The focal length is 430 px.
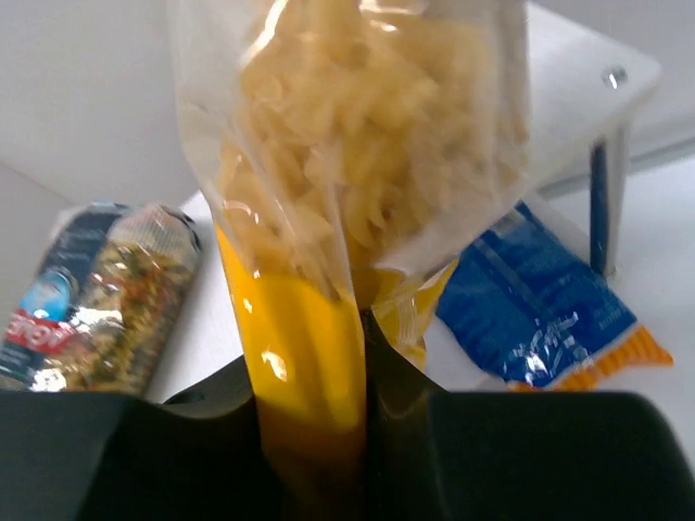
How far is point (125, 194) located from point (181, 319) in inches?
11.07

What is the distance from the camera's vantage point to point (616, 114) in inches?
9.08

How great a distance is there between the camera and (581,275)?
435 mm

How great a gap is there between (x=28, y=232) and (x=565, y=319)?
0.60 meters

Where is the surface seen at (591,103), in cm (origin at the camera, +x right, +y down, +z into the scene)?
(14.0, -9.2, 24.2)

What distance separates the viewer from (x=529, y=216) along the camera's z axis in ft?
1.54

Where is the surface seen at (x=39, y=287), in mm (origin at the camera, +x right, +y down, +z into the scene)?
(-218, 16, 299)

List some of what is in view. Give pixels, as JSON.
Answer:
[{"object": "clear bag", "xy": [92, 294]}]

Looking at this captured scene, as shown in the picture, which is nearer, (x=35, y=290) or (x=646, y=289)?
(x=35, y=290)

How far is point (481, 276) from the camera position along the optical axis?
46.0 centimetres

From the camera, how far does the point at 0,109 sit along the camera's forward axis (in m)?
0.41

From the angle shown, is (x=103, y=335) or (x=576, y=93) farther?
(x=103, y=335)

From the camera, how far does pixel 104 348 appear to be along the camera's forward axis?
278 millimetres

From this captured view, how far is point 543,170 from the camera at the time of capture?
239 mm

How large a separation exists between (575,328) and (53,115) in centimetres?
56.4

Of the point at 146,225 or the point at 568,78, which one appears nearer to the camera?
the point at 568,78

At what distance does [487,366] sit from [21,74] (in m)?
0.49

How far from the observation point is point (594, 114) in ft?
0.78
